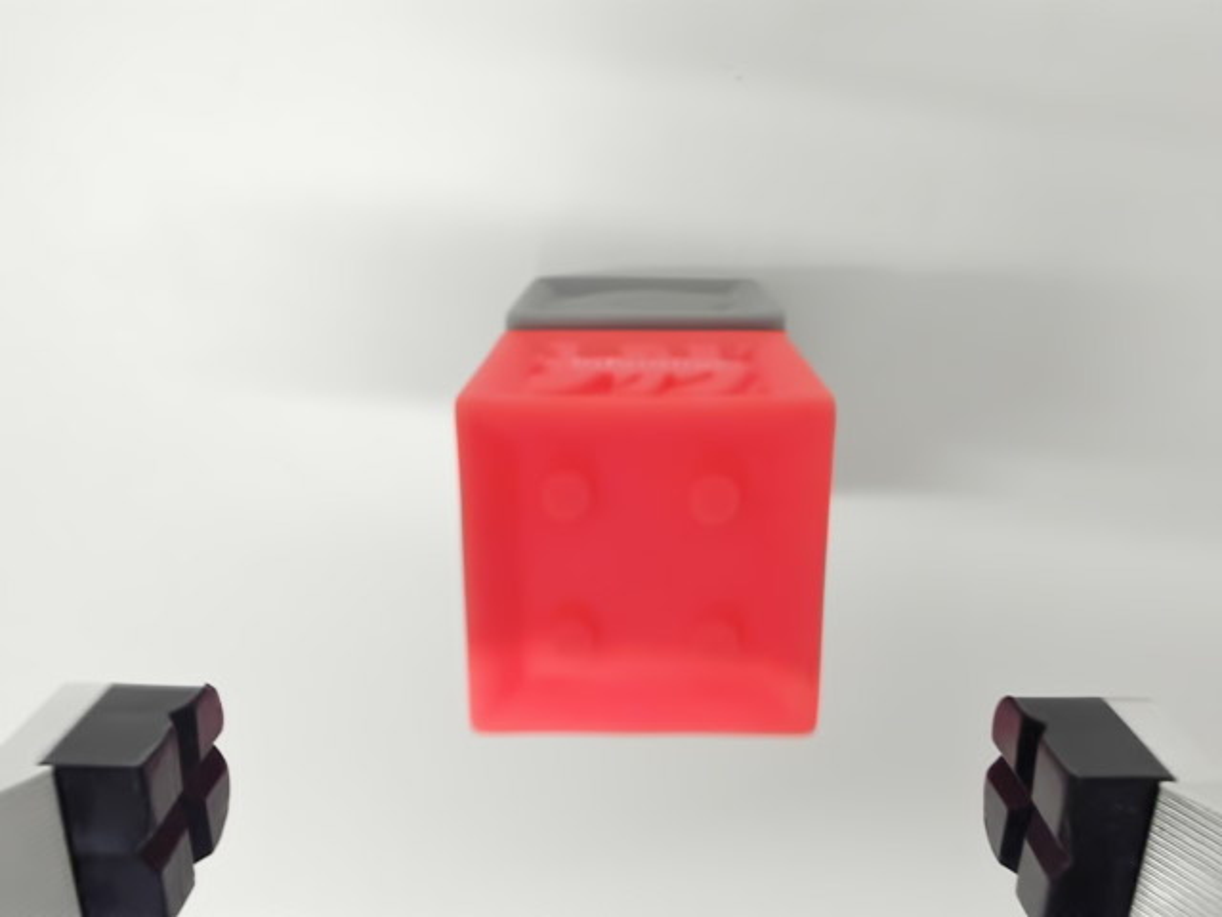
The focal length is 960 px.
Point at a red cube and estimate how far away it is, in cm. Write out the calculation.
Location: (646, 421)
Edge pixels: (462, 503), (826, 506)
Size in the image = √((826 − 462)² + (506 − 503)²) = 364 px
Real size ≈ 5.3 cm
Distance from the camera = focal length × real size / size in the image = 960 × 5.3 / 364 = 14.0 cm
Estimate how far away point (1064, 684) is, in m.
0.263
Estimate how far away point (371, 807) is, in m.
0.279
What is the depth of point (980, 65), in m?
0.221
